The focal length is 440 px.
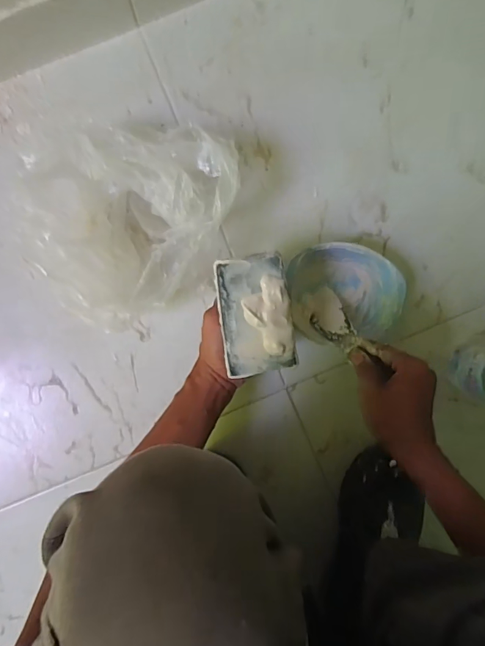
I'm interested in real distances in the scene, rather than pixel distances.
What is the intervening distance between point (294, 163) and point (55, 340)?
377 mm

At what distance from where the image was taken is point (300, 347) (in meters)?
0.579

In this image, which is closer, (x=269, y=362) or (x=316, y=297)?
(x=269, y=362)

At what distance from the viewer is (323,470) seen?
59.3 cm

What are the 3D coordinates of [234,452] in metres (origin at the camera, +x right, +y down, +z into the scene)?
(-0.010, 0.169, 0.572)

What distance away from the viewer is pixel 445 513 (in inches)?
16.09

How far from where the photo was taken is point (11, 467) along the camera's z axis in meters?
0.568

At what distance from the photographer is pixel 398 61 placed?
0.554 m

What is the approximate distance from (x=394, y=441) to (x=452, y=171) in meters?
0.362

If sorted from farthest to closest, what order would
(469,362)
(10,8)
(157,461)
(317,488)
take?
(317,488)
(469,362)
(10,8)
(157,461)

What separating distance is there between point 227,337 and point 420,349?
0.928 ft

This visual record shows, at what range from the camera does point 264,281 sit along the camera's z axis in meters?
0.446

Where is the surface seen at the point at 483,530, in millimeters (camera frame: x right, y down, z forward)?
(217, 186, 394)

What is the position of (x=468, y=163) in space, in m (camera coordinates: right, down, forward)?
(0.293, -0.206, 0.568)

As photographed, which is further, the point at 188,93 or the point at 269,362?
the point at 188,93

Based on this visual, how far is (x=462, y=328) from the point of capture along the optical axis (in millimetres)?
591

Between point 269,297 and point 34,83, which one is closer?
point 269,297

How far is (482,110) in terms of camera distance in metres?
0.561

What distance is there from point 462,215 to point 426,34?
23.2 centimetres

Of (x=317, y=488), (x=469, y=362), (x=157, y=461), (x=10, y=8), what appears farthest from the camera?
(x=317, y=488)

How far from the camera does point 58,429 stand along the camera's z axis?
56.7 centimetres

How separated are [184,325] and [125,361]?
8.9 cm

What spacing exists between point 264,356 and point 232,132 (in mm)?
287
